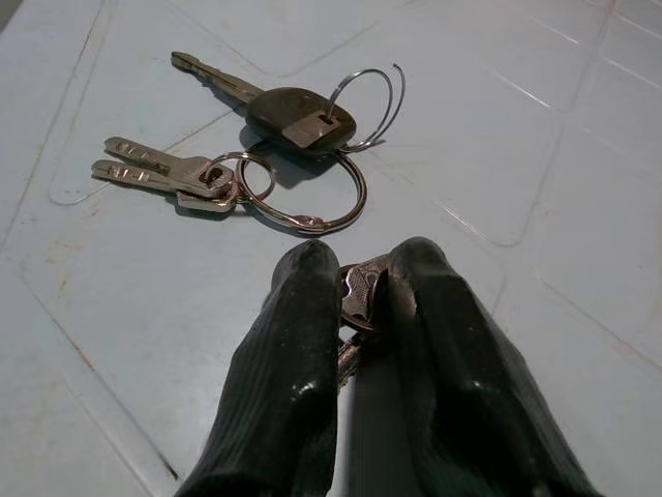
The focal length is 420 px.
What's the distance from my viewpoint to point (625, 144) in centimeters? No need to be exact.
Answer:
19 cm.
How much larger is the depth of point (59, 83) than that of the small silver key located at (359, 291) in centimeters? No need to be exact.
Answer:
2 cm.
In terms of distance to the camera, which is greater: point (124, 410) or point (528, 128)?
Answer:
Point (528, 128).
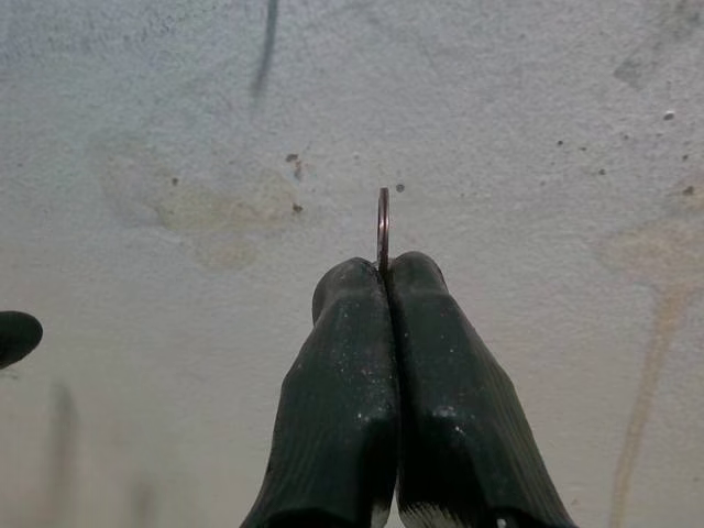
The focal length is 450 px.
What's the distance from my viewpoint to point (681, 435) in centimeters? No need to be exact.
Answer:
22 cm.
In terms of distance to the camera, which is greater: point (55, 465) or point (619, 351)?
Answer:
Point (55, 465).
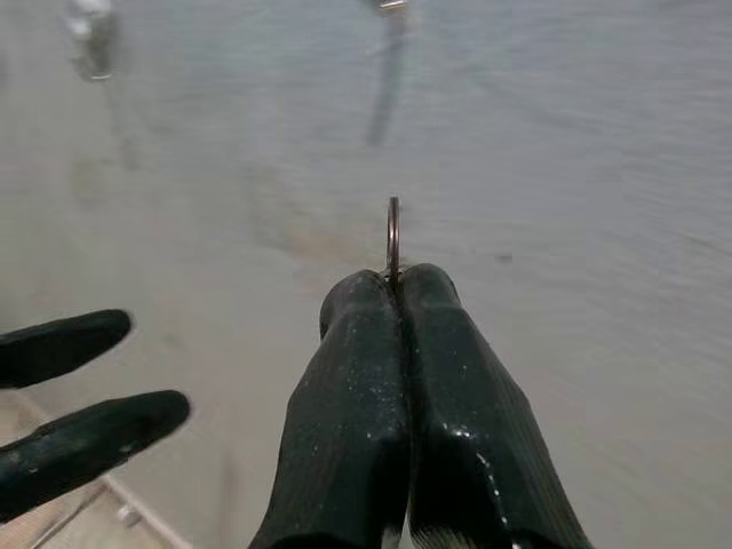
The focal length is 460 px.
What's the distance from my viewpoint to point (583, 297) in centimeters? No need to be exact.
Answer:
19 cm.
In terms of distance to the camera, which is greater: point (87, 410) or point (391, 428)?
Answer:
Point (87, 410).
